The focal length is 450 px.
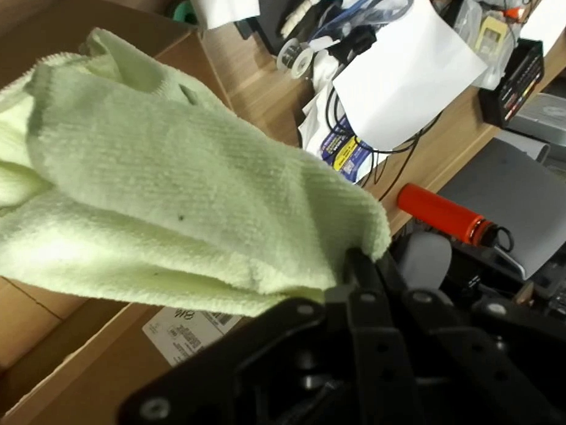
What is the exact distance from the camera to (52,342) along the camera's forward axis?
2.194 feet

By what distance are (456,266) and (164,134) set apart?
114.26 inches

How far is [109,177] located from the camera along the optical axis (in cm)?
15.5

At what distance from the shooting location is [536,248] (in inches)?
54.55

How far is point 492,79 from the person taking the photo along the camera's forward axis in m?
1.102

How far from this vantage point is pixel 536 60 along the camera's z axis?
128.3 centimetres

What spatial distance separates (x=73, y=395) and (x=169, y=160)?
0.591 metres

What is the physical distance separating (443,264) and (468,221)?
121.4cm

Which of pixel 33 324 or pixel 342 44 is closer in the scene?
pixel 33 324

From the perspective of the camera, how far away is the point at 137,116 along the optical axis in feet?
0.533

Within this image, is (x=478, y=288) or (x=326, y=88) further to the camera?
(x=478, y=288)

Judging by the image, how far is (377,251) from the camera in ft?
0.511

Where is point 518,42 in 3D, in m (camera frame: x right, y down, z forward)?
(0.636, -0.459, 1.212)

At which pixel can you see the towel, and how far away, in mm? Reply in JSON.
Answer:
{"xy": [187, 178], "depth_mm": 159}

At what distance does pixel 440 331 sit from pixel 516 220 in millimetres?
1532

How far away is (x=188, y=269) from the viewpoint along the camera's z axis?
16.8cm

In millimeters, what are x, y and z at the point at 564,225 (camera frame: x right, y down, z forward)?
(910, 41, 1443)

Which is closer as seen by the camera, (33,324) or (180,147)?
(180,147)
